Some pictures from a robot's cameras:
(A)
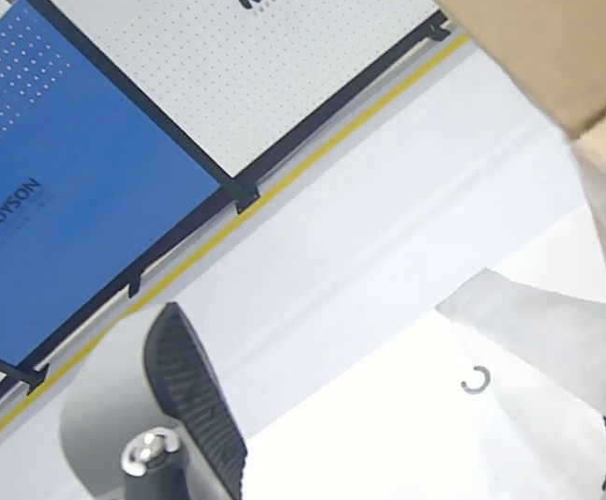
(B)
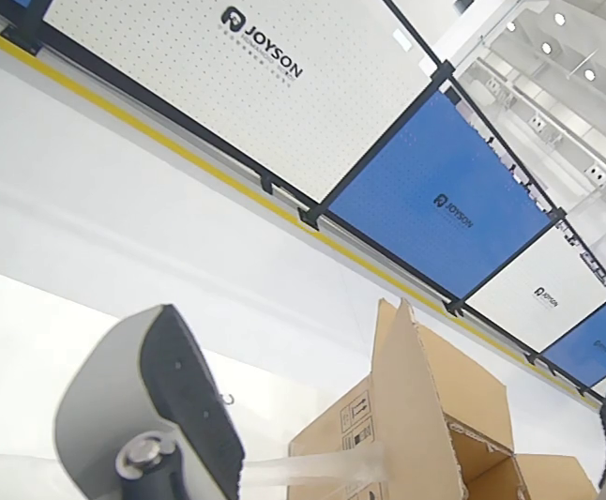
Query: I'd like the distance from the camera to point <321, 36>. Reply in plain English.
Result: Somewhere near 2.25 m.
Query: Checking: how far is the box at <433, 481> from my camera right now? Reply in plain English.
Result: Roughly 0.30 m from the viewpoint.
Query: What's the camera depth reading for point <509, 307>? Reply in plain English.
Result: 3.60 m, roughly.
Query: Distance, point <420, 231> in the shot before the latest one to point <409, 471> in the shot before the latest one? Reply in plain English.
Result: Estimated: 1.16 m.
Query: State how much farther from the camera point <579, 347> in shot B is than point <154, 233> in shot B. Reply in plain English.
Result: Depth difference is 2.33 m.
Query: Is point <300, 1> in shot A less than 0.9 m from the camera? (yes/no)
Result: No
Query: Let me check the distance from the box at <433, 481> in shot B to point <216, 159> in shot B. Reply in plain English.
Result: The distance is about 2.41 m.
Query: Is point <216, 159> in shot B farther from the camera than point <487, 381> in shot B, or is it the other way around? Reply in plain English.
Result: Probably point <216, 159> in shot B.
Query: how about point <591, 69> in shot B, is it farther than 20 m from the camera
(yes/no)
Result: No
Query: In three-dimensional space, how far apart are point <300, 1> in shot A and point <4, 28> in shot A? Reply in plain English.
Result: Close to 1.05 m.
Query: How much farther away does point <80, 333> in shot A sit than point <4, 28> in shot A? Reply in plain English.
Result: By about 0.68 m.
